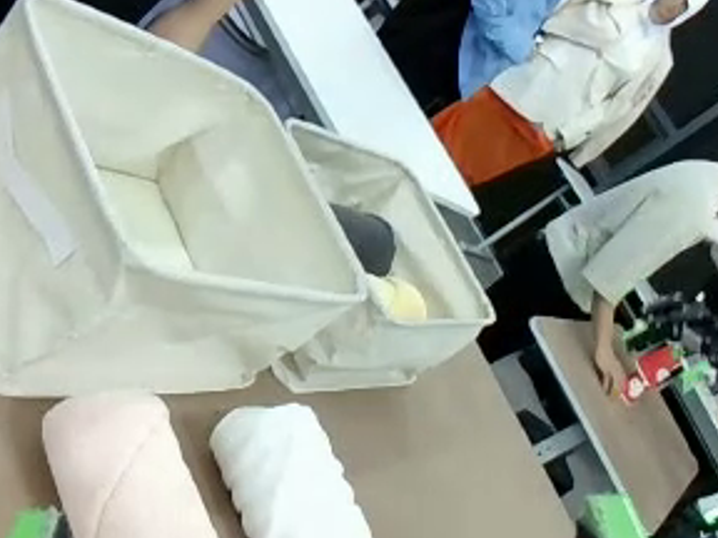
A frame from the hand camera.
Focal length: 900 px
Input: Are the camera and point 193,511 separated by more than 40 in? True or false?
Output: false
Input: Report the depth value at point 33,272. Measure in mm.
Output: 492 mm, roughly.
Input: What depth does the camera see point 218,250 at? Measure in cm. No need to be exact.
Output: 74 cm.
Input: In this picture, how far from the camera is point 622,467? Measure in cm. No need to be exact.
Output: About 204 cm.
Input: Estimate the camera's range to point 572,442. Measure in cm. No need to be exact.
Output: That's 212 cm.
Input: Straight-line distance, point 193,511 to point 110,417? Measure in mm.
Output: I get 69 mm.
